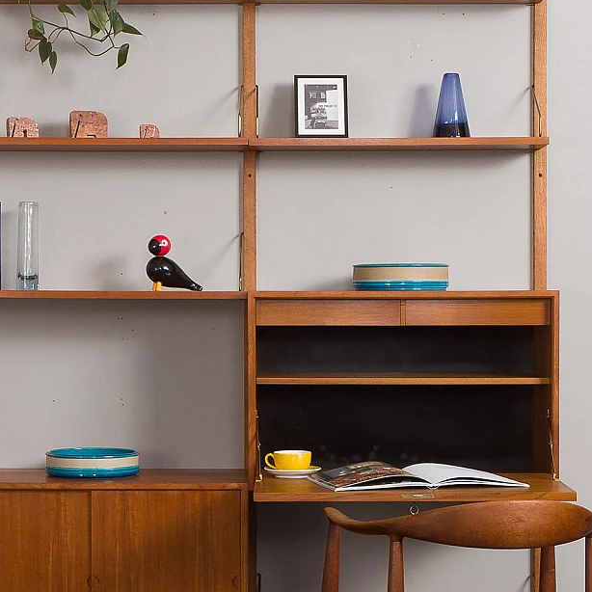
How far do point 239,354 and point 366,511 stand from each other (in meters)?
0.65

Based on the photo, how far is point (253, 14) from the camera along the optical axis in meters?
3.73

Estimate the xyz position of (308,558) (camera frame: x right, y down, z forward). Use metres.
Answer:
(0.04, 0.85, 3.69)

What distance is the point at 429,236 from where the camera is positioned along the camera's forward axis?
148 inches

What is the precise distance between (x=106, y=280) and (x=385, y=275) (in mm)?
903

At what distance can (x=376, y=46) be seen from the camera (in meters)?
3.78

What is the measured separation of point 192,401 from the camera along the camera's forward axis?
3726mm

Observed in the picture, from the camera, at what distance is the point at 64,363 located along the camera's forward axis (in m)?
3.72

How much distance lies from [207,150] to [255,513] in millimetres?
1169

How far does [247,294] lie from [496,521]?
1187mm

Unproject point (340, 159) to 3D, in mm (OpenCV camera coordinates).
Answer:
(142, -434, 3754)

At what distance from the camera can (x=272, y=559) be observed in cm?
368

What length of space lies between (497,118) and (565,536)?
1576 mm

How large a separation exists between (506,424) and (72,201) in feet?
5.12

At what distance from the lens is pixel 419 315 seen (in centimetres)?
351

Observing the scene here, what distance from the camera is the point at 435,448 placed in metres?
3.68

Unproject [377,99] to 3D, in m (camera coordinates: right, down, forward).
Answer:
(0.26, -0.62, 3.77)

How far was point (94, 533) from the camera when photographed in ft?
10.9
